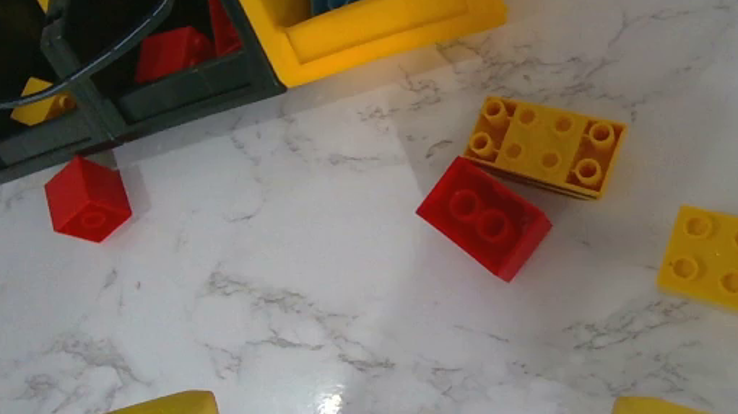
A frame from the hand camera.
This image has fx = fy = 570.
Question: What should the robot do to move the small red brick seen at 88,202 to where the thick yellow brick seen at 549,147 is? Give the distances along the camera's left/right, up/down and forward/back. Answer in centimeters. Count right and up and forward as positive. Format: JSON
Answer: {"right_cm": 24.9, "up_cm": 2.2, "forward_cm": -9.8}

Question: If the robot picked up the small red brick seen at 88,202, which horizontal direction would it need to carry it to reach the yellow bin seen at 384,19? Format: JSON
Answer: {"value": "right"}

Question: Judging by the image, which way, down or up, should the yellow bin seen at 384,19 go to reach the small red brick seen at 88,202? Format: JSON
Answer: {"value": "down"}

